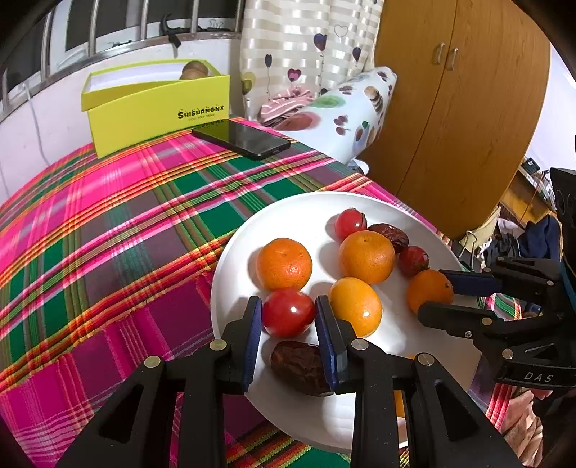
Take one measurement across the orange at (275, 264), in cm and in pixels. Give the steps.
Real size ≈ 3.3 cm
Edge pixels: (256, 264), (311, 264)
Size in the image = 311 - 256 = 55 px
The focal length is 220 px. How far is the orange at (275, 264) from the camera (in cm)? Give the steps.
Depth = focal length · real size / size in the image = 220 · 3.3 / 55 = 13.2 cm
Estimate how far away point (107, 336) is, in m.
0.104
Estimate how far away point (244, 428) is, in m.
0.087
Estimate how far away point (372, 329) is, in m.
0.113
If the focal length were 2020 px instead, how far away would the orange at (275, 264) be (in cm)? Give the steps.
Depth = focal length · real size / size in the image = 2020 · 3.3 / 55 = 121.2 cm
